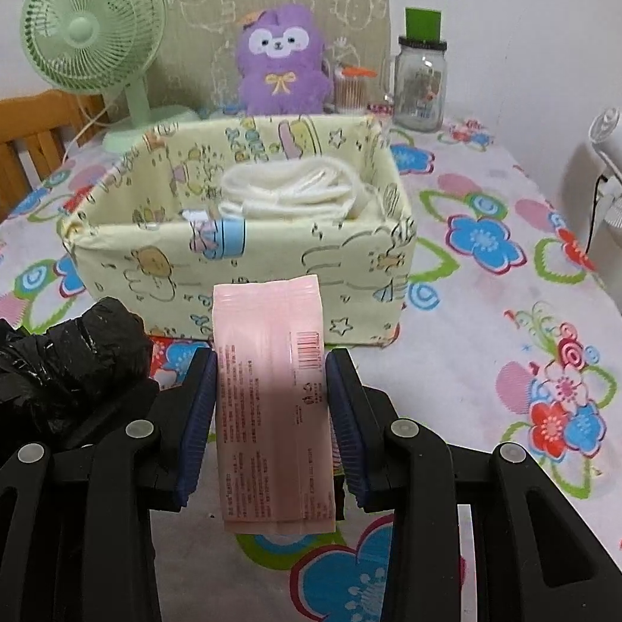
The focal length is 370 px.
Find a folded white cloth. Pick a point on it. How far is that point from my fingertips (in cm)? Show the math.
Where the fingertips would meet: at (274, 368), depth: about 12.9 cm
Folded white cloth: at (304, 193), depth: about 17.2 cm
Ahead = object depth - fingertip depth = 17.2 - 12.9 = 4.3 cm
Right of the fingertips: about 1.5 cm
Down from the fingertips: about -7.2 cm
Total distance = sqrt(ahead^2 + right^2 + down^2) = sqrt(4.3^2 + 1.5^2 + (-7.2)^2) = 8.5 cm
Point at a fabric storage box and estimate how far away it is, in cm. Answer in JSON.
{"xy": [238, 240], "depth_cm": 17.1}
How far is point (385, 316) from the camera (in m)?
0.20
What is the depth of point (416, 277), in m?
0.27
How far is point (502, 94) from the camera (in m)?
0.54
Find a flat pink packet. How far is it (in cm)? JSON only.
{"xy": [271, 395], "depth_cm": 11.4}
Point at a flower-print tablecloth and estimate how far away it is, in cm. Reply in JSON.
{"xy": [542, 335], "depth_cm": 21.2}
